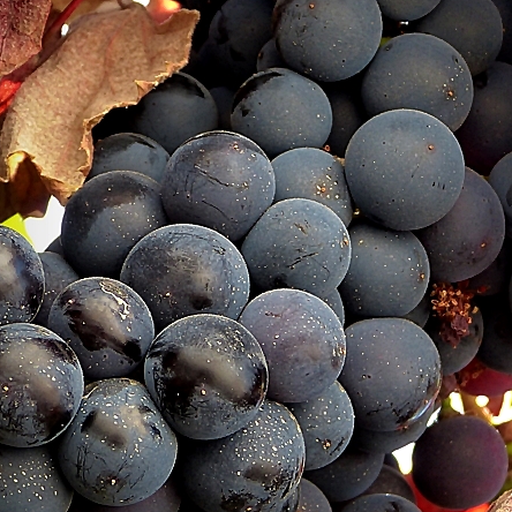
distance from the wilted leaf at <87, 90> to the grape at <187, 273>	4.5 centimetres.
further back: the wilted leaf at <87, 90> or the grape at <187, 273>	The wilted leaf.
camera-to-point at <310, 53> distance	20.5 centimetres.
Distance (the point at <401, 14>, the point at <310, 53>)	1.4 centimetres.
viewer distance to the point at <401, 14>	21.1 centimetres.
